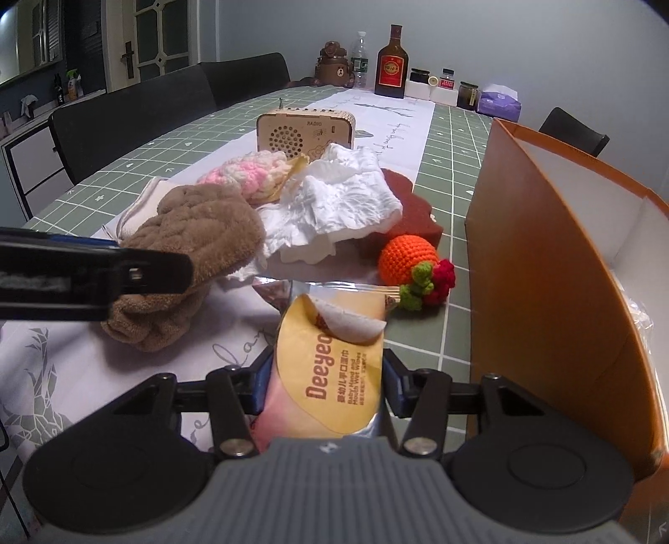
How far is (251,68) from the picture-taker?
2.491 ft

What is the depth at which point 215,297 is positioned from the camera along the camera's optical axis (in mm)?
210

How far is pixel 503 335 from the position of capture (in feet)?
0.47

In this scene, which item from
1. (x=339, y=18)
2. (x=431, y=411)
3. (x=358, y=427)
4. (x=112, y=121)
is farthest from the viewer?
(x=339, y=18)

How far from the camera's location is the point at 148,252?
11.3 centimetres

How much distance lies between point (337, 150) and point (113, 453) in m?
0.28

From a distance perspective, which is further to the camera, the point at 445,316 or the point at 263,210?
the point at 263,210

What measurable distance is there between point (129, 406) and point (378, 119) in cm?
67.8

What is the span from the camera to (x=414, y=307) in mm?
202

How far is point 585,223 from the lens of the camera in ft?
0.83

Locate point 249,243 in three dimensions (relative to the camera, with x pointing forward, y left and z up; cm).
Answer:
(16.5, 4.3, 2.1)

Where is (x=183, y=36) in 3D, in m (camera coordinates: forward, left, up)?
(1.112, 0.750, 1.259)

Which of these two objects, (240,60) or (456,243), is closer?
(456,243)

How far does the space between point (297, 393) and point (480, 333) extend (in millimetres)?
129

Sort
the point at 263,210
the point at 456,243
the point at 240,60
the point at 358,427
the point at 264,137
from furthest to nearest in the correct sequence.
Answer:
1. the point at 240,60
2. the point at 264,137
3. the point at 456,243
4. the point at 263,210
5. the point at 358,427

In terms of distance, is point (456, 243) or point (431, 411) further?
point (456, 243)

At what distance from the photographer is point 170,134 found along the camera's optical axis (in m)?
0.52

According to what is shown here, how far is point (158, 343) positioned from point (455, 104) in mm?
1086

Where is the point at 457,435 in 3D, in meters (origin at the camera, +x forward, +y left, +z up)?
(0.144, -0.069, -0.082)

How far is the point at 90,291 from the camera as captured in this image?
0.268 feet

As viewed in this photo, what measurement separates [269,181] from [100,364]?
0.19m

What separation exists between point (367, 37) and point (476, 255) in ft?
3.50

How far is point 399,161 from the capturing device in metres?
0.42
